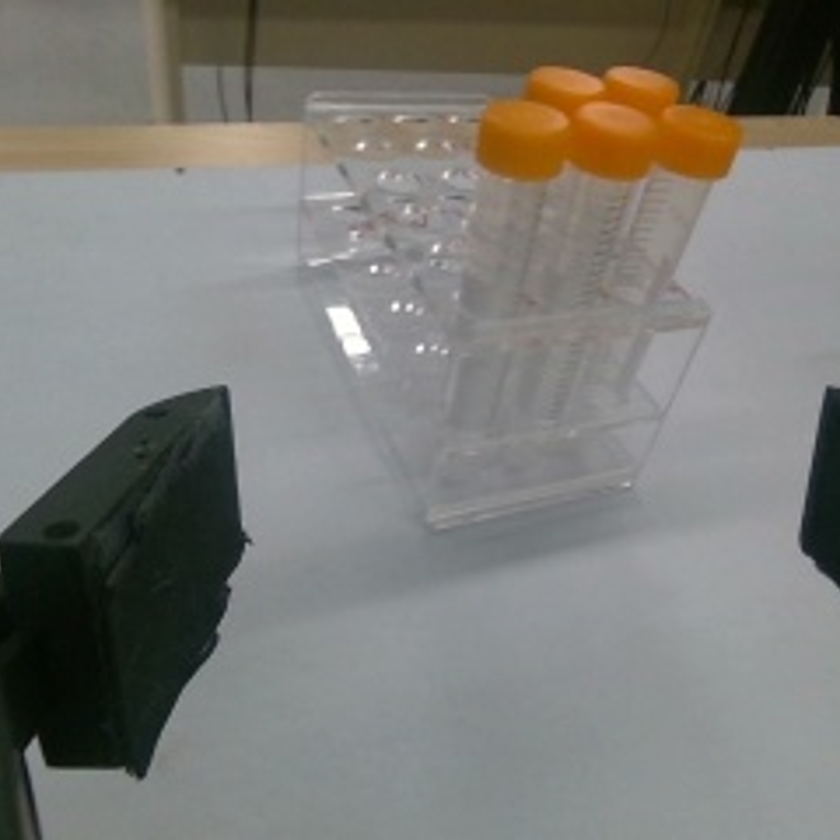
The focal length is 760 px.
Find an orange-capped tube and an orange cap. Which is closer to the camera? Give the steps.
Orange-capped tube: pixel (565, 89), depth ≈ 18.7 cm
Orange cap: pixel (523, 127), depth ≈ 16.6 cm
Comparison: 16.6 < 18.7
Closer: orange cap
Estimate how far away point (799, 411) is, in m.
0.310
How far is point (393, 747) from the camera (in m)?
0.182
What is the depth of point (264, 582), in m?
0.211
